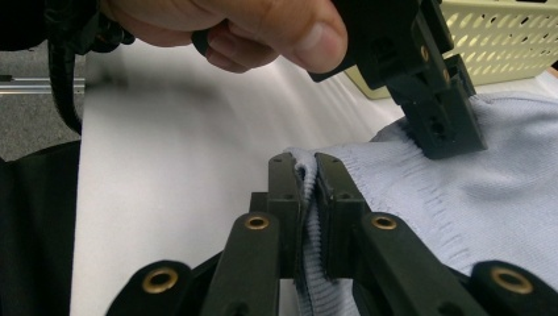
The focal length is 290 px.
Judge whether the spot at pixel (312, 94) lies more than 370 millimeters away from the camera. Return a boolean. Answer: false
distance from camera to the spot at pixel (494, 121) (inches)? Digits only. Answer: 5.6
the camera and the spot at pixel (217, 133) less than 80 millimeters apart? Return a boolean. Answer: false
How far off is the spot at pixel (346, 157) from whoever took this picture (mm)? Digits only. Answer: 127
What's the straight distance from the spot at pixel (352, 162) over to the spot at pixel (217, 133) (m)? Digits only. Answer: 0.085
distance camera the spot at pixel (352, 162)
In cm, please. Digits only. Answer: 12.6
